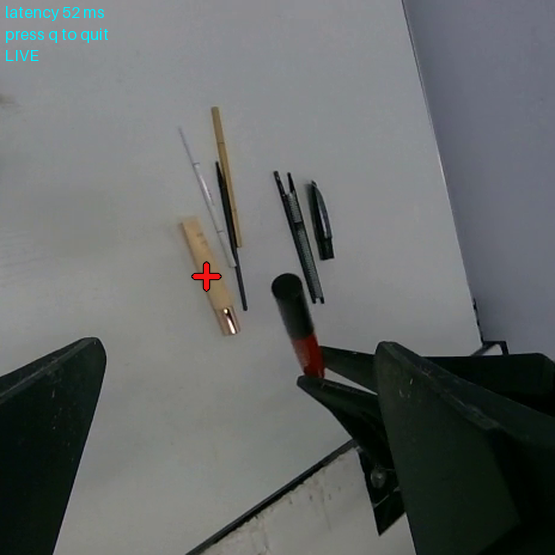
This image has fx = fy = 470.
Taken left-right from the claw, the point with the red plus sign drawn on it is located 2 in to the left.
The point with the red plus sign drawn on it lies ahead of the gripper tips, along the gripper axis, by 9 in.
